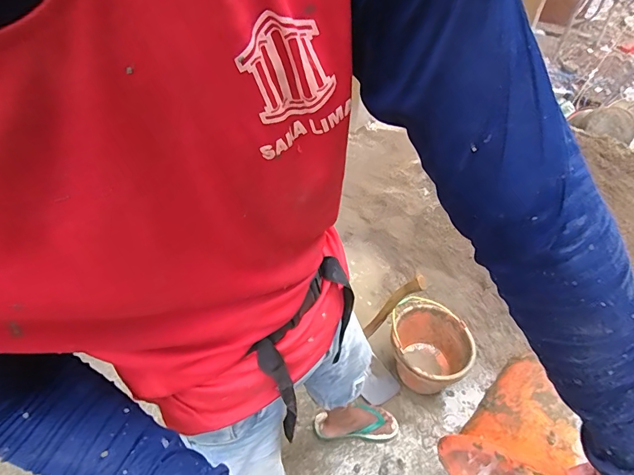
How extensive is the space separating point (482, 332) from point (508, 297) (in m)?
1.355

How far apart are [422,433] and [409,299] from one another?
1.433 feet

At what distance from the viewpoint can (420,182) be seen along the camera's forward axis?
216.0cm

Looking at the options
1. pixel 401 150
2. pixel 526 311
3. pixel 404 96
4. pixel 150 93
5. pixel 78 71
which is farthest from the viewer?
pixel 401 150

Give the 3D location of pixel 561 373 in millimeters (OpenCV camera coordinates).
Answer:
(194, 108, 312)

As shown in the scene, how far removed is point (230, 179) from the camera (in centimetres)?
25.6

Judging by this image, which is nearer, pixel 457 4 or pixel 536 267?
pixel 457 4

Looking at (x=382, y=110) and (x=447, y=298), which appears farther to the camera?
(x=447, y=298)

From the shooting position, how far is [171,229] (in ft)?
0.837

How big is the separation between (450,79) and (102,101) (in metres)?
0.183

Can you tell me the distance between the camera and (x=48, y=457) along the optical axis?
12.82 inches

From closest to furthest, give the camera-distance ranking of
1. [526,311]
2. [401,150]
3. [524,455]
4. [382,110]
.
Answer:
[382,110] → [526,311] → [524,455] → [401,150]

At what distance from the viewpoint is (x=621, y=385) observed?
28.7 cm

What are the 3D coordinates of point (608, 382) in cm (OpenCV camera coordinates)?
(21.3, 10.7, 28.8)

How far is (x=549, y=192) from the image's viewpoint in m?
0.247

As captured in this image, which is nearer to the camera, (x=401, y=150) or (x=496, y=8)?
(x=496, y=8)

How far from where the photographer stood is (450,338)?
1.360 m

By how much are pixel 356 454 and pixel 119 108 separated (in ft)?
4.219

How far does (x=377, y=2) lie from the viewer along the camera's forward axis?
206 mm

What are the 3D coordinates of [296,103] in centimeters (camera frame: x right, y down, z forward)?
(-1.3, -8.3, 24.6)

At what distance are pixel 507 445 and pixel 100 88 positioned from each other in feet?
1.888

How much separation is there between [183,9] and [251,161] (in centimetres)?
9.2

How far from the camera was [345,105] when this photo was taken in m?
0.252
